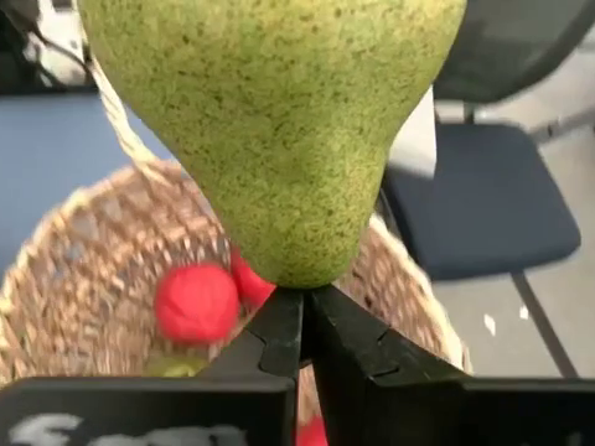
Camera depth of the red fruit near 198,304 relative to the pear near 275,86: farther.
Toward the red fruit near 198,304, the pear must move in the image in this vertical direction: down.
to get centred horizontally in the frame, the red fruit near 198,304 needs to go right.
